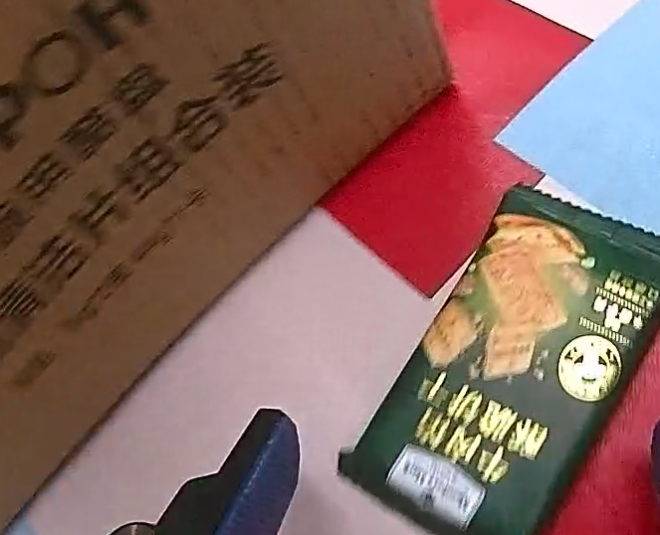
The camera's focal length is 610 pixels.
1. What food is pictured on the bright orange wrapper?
The wrapper is dark green; it shows golden-brown biscuit-like pieces.
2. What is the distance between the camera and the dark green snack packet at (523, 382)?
Roughly 12.6 cm
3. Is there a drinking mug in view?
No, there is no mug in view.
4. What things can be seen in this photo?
A printed cardboard box, a dark green snack packet, and a dark blue and black gripper finger over a red, white and light blue surface.
